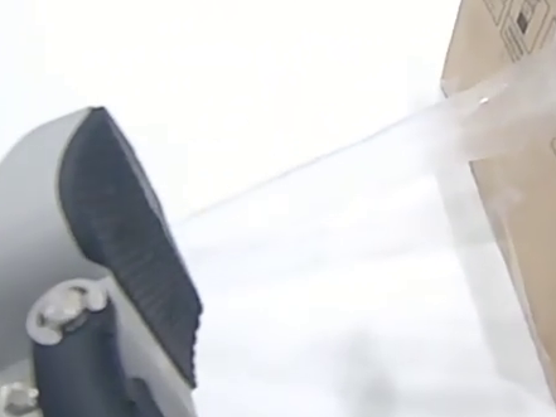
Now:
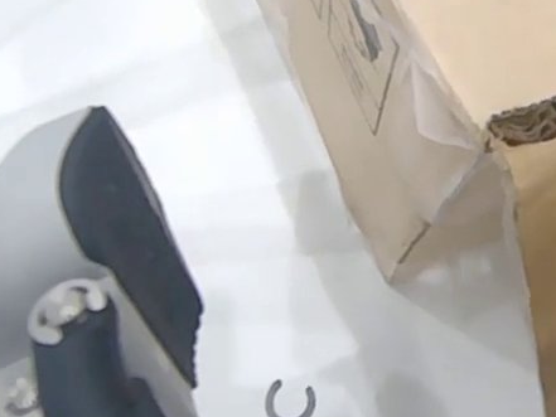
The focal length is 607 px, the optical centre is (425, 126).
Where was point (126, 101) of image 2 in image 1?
[371, 248]
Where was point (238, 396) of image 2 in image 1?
out of view
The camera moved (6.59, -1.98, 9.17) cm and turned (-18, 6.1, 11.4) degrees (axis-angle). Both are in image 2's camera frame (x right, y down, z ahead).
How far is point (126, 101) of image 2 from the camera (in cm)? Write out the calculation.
In image 1: (371, 248)
Lens distortion: too large to triangulate
Depth by eye ~ 26.0 cm
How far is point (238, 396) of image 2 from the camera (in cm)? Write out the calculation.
In image 1: out of view, so can't triangulate
Depth by eye ~ 22.4 cm
